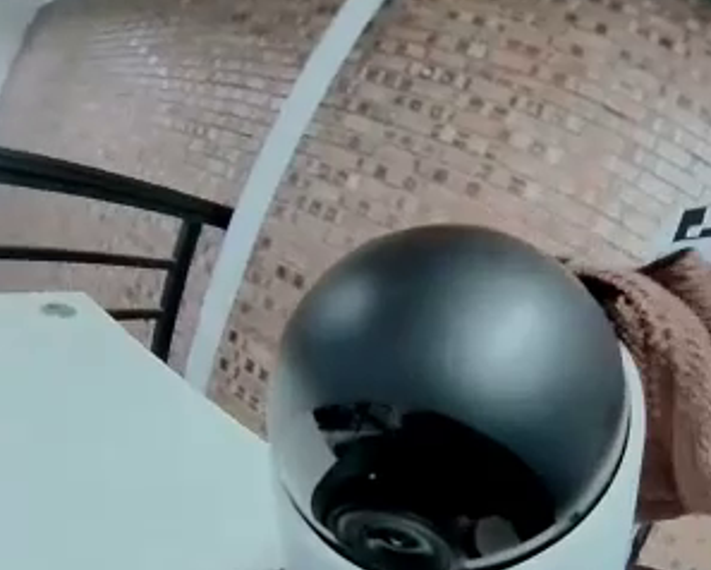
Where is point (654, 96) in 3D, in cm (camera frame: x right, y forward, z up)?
(80.9, 83.7, 62.3)

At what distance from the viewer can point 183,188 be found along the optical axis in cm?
163.7

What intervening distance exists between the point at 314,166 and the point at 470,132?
526 mm

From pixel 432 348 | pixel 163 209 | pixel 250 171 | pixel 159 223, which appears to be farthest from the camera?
pixel 159 223

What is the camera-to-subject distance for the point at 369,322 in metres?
0.05

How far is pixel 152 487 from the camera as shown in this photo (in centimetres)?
33.0

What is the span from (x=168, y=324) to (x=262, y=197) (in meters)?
0.57

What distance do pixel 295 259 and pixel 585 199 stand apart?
36.63 inches

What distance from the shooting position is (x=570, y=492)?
0.03 meters

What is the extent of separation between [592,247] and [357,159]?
0.78m

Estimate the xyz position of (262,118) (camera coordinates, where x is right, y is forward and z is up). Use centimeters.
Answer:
(-37.2, 146.3, 65.1)

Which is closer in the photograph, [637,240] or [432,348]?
[432,348]

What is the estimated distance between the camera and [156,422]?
0.44 meters

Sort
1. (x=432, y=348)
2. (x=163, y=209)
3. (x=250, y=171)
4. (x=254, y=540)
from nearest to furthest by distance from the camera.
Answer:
(x=432, y=348) < (x=254, y=540) < (x=163, y=209) < (x=250, y=171)

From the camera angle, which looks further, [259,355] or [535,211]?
[259,355]

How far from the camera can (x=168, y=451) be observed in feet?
1.30

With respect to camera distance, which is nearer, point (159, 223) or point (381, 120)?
point (381, 120)

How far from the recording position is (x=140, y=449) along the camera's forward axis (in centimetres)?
38.0

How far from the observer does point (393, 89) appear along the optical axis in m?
1.21

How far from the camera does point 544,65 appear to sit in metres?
0.99

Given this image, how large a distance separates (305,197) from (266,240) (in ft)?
0.68

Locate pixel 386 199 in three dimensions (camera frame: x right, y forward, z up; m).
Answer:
(0.092, 1.172, 0.267)

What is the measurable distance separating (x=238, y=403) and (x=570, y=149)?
1.43 metres
